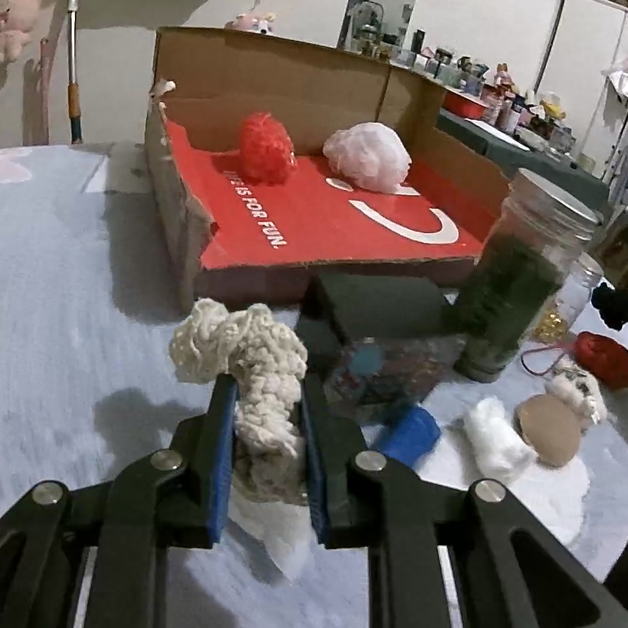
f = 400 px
Q: distance between the red-lined cardboard box at pixel [331, 225] and the white wad at pixel [499, 439]? Round it. Tell me briefly.
A: Around 22cm.
Q: distance between the red pompom at pixel [266, 148] and the tan disc at pixel [550, 429]? Round it. Tell me briefly.
A: Around 32cm.
Q: distance between the black box at pixel [369, 303] and the white fluffy ball at pixel [369, 157]? Round it. Tell me briefly.
A: Around 28cm.
Q: Does the red pompom fit in 9cm of space side to side? (Y/N)
A: Y
Q: Please tell me the depth of the tan disc as seen from the camera. Round it. Answer in a sentence.
A: It's 19cm away.
